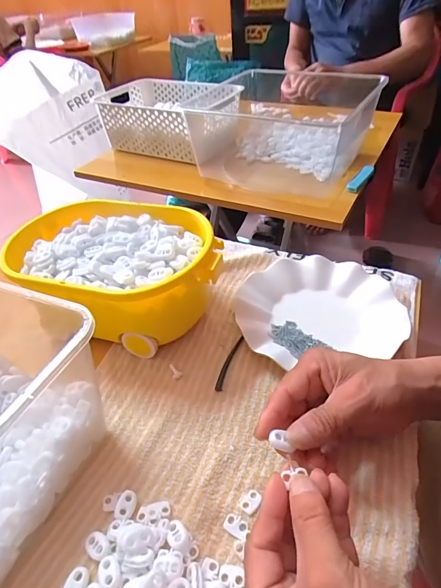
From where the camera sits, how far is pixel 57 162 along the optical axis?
4.090ft

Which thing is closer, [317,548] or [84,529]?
[317,548]

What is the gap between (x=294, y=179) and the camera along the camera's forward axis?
0.729 m

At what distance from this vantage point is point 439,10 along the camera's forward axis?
126.9cm

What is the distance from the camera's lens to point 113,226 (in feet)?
1.478

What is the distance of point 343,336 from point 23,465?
0.321 m

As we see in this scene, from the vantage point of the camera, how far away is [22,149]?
1202 millimetres

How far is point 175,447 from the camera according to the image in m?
0.341

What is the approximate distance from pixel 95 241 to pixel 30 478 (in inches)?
10.08

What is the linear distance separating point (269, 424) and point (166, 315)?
6.10 inches

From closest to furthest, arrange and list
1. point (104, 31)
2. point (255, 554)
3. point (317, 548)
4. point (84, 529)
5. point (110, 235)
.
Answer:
point (317, 548) < point (255, 554) < point (84, 529) < point (110, 235) < point (104, 31)

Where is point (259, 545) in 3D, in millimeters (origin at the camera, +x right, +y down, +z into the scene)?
(24, 150, 223)

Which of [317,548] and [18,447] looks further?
[18,447]

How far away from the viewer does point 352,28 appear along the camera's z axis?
1114mm

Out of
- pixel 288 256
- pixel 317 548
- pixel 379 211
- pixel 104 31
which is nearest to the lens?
pixel 317 548

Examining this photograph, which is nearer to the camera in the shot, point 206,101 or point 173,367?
point 173,367

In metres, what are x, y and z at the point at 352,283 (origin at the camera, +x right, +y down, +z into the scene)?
(0.167, -0.013, 0.473)

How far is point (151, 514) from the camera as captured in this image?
297 mm

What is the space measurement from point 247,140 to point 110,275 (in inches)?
22.43

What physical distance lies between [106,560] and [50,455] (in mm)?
85

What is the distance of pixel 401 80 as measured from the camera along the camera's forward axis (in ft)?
3.812

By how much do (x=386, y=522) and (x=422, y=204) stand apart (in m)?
1.502

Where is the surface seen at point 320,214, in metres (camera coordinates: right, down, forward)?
(0.168, -0.133, 0.627)
